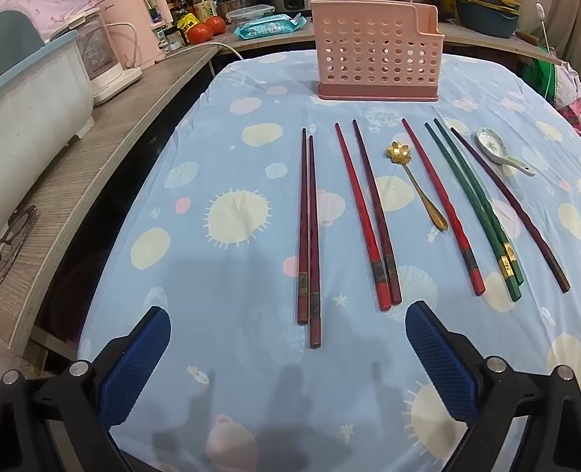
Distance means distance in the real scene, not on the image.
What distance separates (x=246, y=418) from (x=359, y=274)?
0.433ft

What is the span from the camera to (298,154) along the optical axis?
12.26 inches

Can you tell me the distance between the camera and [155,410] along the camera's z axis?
16.2 cm

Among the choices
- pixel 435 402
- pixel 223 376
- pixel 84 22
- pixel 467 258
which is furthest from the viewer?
pixel 84 22

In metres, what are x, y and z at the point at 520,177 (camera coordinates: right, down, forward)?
(0.263, -0.062, 0.246)

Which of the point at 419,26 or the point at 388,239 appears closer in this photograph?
the point at 388,239

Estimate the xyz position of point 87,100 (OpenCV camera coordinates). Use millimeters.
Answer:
(-336, -218, 349)

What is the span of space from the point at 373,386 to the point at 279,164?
23.6cm

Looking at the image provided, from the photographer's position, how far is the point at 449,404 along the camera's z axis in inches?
2.75

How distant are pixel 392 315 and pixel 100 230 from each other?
2.080ft

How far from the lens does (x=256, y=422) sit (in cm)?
15.6

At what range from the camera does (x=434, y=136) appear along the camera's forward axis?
0.987 feet

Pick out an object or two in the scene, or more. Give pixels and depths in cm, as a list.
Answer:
- blue wipes packet [268,27]: 63.9 cm

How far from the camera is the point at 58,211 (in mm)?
251

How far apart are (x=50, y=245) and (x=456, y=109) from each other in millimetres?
538

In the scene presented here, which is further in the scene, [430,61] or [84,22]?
[84,22]

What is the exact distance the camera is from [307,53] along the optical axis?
53.8 cm

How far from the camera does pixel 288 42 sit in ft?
2.055
